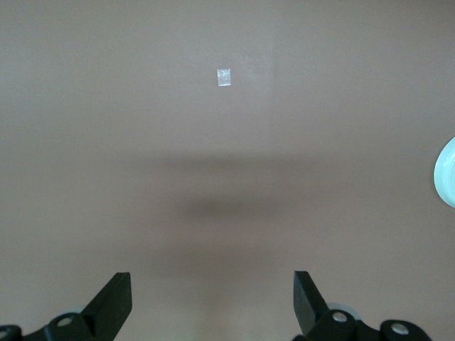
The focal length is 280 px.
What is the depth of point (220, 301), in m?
0.626
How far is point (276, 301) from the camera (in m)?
0.624
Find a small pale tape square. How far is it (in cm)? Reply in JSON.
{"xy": [224, 77], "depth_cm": 51.5}
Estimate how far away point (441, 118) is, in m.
0.529
